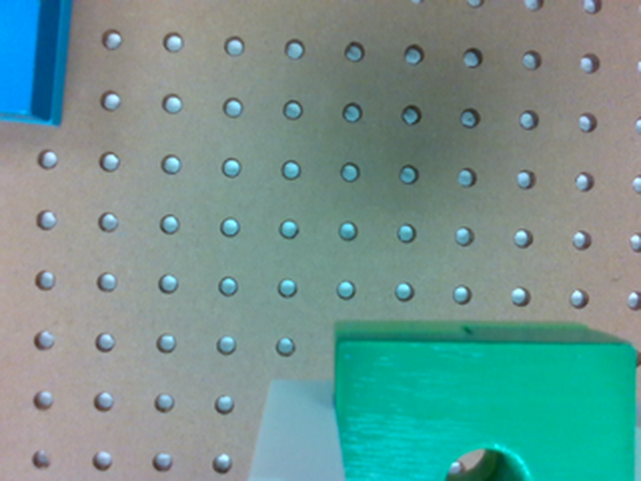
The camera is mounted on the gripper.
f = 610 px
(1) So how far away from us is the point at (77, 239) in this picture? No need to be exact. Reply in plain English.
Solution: The point at (77, 239) has a depth from the camera of 26 centimeters.
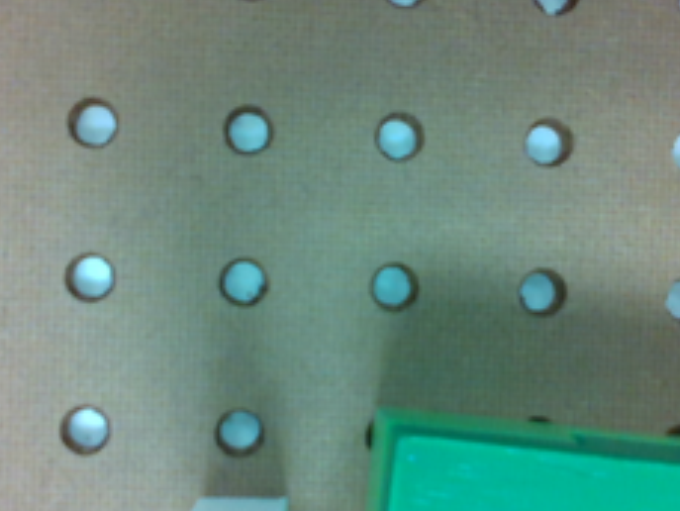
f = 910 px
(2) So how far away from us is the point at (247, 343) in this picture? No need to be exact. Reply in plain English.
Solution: The point at (247, 343) has a depth from the camera of 15 centimeters.
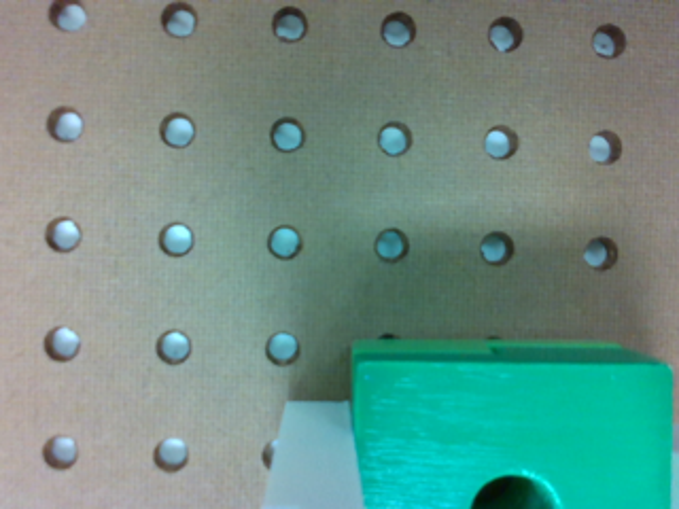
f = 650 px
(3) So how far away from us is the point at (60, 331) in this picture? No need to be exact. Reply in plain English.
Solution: The point at (60, 331) has a depth from the camera of 15 centimeters.
